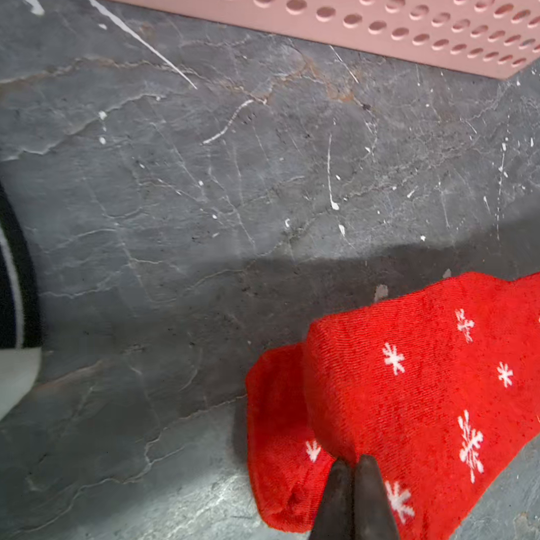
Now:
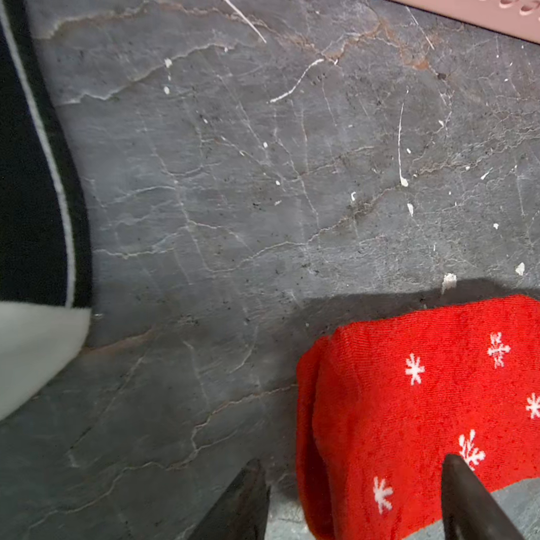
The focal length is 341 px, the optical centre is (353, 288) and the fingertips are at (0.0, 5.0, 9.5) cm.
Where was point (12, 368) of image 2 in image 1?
out of view
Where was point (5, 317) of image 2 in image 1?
out of view
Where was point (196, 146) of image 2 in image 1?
[134, 189]
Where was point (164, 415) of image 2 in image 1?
[117, 436]
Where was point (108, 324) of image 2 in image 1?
[58, 359]
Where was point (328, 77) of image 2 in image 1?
[258, 116]
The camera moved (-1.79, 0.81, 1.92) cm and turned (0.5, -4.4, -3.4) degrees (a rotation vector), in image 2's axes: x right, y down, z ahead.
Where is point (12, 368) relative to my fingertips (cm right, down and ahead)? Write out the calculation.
Same point in image 1: out of view, so can't triangulate
Depth ≈ 9.3 cm
Right of the camera = (x - centre x) · depth / focal length = (12 - 353) · 9.3 / 341 = -9.3 cm
Down from the camera = (y - centre y) · depth / focal length = (368 - 288) · 9.3 / 341 = 2.2 cm
Offset = (right, down, depth) - fingertips = (-9.3, 2.2, 9.3) - (0.0, 5.0, 9.5) = (-9.3, -2.8, -0.2) cm
Is that point where the fingertips would close? no
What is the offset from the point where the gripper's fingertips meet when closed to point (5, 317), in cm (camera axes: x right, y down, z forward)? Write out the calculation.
Same point in image 1: out of view, so can't triangulate
Depth ≈ 8.9 cm
Right of the camera = (x - centre x) · depth / focal length = (5 - 353) · 8.9 / 341 = -9.1 cm
Down from the camera = (y - centre y) · depth / focal length = (317 - 288) · 8.9 / 341 = 0.8 cm
Offset = (right, down, depth) - fingertips = (-9.1, 0.8, 8.9) - (0.0, 5.0, 9.5) = (-9.1, -4.2, -0.6) cm
Is that point where the fingertips would close? no
